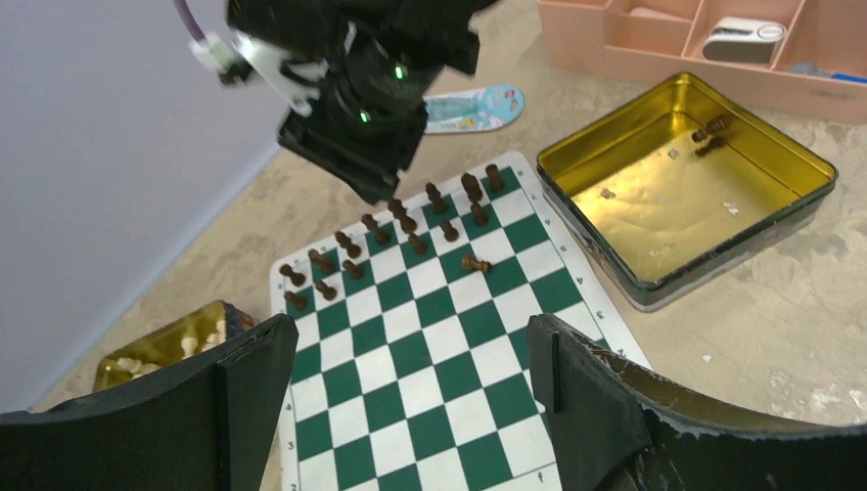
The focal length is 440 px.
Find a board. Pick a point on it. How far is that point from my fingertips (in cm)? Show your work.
Where the fingertips would meet: pixel (416, 324), depth ≈ 14.8 cm
Board: pixel (440, 348), depth ≈ 41.1 cm
Forward = object depth - fingertip depth = 41.1 - 14.8 = 26.3 cm
Right of the fingertips ≈ 0.8 cm
Down from the fingertips ≈ 6.7 cm
Distance = sqrt(forward^2 + right^2 + down^2) = sqrt(26.3^2 + 0.8^2 + 6.7^2) = 27.2 cm
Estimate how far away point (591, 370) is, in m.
0.096
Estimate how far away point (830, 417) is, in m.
0.294
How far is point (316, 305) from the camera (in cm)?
48.8
